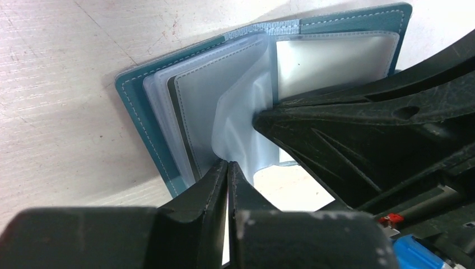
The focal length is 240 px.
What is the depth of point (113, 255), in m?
0.029
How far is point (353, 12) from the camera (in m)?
0.130
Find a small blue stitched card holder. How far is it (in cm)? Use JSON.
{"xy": [193, 94], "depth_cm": 12.4}
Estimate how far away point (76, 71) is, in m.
0.099
